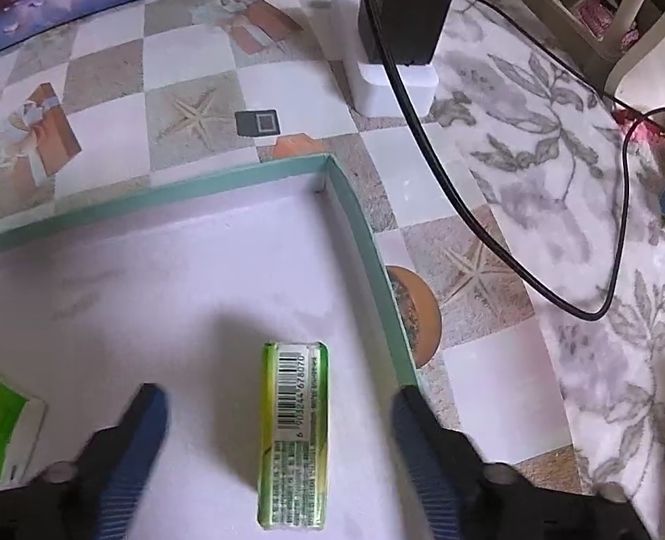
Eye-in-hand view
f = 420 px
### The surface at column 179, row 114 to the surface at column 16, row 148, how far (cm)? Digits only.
12.2

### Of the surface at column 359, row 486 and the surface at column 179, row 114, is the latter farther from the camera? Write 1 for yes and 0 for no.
1

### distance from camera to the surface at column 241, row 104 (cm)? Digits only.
23.7

